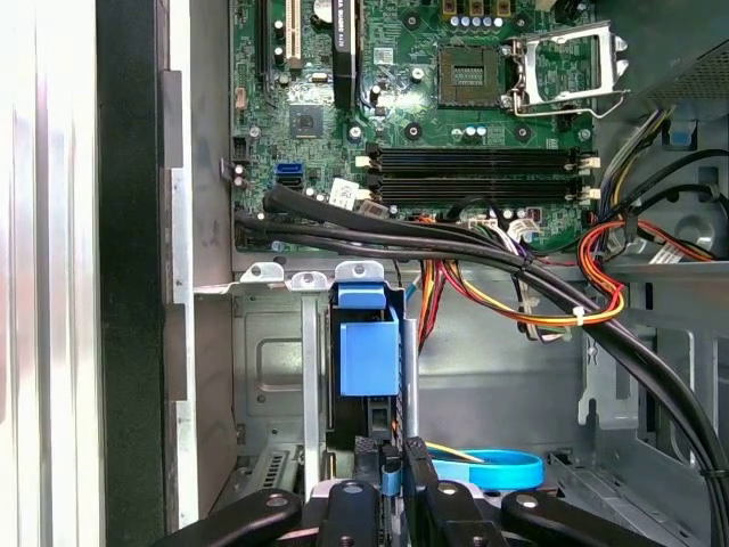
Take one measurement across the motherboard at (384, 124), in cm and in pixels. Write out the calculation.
Physical size ≈ 24.3 cm
Opposite edges: (232, 124), (591, 124)
Apparent size = 591 - 232 = 359 px
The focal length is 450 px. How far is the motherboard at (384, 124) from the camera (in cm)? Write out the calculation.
Depth = focal length × physical size / apparent size = 450 × 24.3 / 359 = 30.5 cm
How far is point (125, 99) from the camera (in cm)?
14.0
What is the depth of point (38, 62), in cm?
30.5
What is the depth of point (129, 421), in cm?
14.0
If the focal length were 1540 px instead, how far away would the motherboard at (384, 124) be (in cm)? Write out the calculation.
Depth = focal length × physical size / apparent size = 1540 × 24.3 / 359 = 104.2 cm
